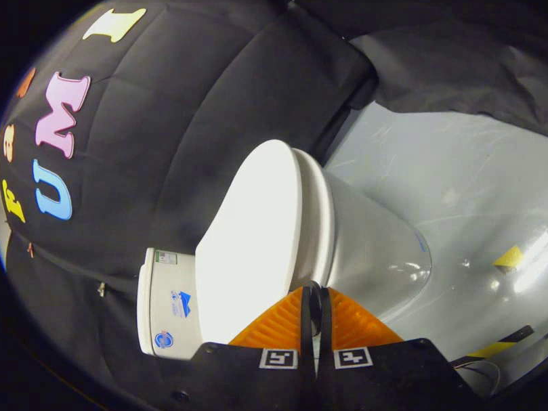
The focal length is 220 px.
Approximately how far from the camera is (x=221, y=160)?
0.833m

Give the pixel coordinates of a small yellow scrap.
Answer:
(509, 258)

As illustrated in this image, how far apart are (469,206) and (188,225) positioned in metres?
1.088

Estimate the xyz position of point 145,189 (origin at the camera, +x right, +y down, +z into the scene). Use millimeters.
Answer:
(-554, -66, 809)

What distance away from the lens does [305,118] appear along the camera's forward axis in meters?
0.806

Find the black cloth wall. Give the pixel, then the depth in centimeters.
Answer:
(182,97), 61.2 centimeters

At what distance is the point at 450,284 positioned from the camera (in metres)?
0.319

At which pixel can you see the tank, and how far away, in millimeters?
[165, 304], 444 millimeters

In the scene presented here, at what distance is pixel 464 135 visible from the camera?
1.313ft

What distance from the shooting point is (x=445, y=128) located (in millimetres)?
457

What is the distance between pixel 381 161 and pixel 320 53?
0.532 metres

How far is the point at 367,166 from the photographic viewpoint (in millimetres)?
688

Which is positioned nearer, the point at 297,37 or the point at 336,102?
the point at 297,37

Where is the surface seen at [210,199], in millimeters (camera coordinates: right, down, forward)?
(-285, -28, 941)

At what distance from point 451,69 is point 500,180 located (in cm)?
40.5

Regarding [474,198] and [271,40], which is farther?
[271,40]

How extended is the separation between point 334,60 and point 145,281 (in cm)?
105.6

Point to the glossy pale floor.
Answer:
(487, 179)

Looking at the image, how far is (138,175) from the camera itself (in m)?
0.755

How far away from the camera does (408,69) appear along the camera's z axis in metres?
0.487

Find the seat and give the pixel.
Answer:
[316,219]

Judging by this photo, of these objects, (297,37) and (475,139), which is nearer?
(475,139)

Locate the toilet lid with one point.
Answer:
(257,233)
